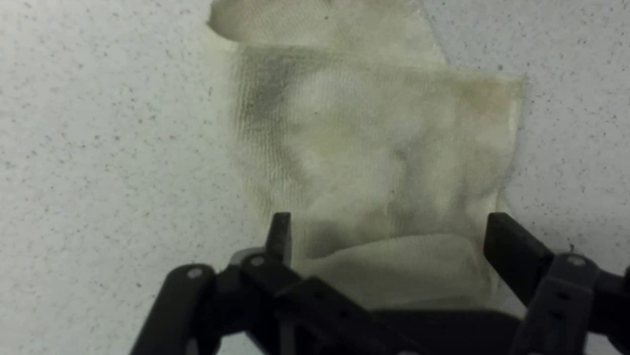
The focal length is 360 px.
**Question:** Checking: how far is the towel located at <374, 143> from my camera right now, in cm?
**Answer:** 18.7 centimetres

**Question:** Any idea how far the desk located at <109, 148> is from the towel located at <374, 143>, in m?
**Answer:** 0.136 metres

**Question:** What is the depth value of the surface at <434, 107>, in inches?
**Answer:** 7.5 inches

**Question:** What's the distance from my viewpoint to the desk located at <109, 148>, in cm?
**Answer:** 18.5 centimetres

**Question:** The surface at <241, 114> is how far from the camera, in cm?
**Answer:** 17.7 centimetres

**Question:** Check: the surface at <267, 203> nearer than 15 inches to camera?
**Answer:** Yes

